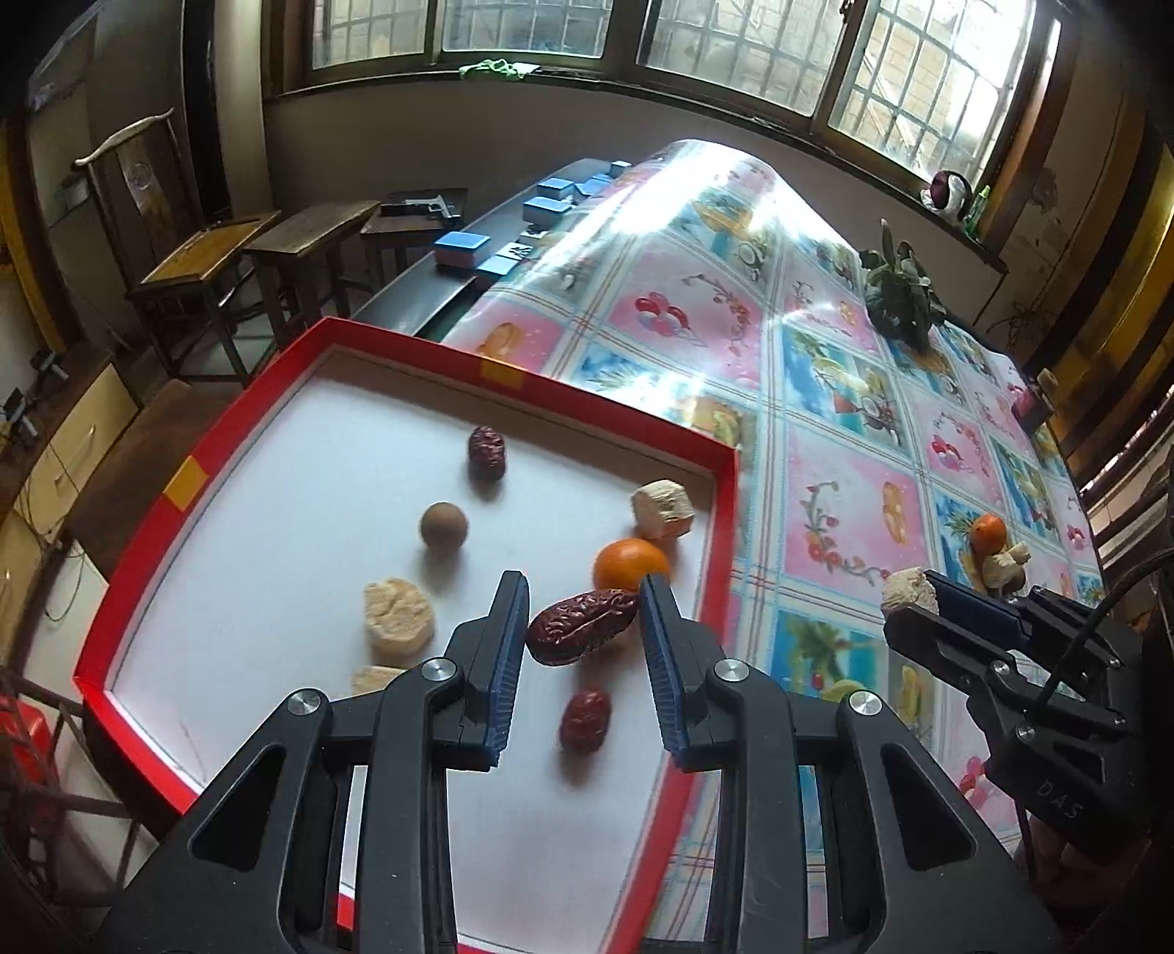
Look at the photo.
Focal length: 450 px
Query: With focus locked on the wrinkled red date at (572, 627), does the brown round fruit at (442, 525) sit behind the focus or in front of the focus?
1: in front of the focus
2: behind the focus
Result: 2
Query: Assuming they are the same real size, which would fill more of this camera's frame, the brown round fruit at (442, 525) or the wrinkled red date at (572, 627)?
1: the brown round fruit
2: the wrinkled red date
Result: 2
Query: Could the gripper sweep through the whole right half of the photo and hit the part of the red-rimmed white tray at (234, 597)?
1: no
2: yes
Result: 1
